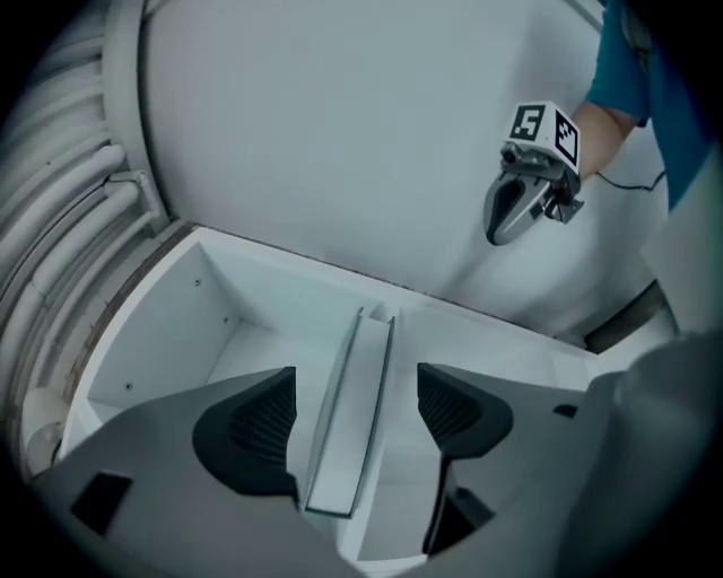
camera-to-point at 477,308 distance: 65.7 centimeters.
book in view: Yes.
